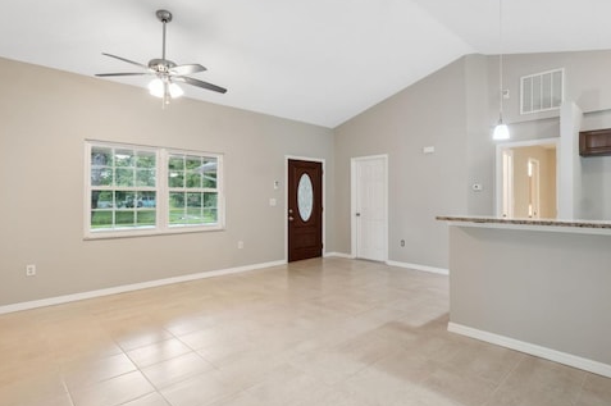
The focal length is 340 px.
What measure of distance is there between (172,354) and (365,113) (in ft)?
17.4

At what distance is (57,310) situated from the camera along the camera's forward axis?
14.3 feet

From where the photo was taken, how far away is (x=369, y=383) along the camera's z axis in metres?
2.38

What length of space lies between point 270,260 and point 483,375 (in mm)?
4585

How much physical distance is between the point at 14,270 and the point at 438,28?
19.3 ft

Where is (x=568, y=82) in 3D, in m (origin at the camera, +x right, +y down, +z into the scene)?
(3.54, -1.63, 4.18)

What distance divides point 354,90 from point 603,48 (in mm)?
3521

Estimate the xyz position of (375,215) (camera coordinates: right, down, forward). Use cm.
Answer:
(142, 24, 666)

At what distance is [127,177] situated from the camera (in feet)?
16.9

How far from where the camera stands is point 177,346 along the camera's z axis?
10.5 ft

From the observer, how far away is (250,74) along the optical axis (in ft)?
16.4

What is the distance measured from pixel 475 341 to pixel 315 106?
187 inches

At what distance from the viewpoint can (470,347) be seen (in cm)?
282

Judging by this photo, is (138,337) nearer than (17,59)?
Yes

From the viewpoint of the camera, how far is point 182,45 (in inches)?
165

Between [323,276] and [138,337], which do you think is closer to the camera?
[138,337]

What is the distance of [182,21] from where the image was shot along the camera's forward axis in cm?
371

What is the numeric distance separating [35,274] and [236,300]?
7.65ft

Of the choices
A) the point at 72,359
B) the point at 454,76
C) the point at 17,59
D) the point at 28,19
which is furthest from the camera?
the point at 454,76

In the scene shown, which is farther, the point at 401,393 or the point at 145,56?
the point at 145,56

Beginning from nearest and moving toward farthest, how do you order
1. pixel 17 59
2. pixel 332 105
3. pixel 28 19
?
pixel 28 19
pixel 17 59
pixel 332 105

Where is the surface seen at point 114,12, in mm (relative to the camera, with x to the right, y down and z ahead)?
(-1824, -1863, 3532)

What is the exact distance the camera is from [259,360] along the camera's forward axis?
9.29ft
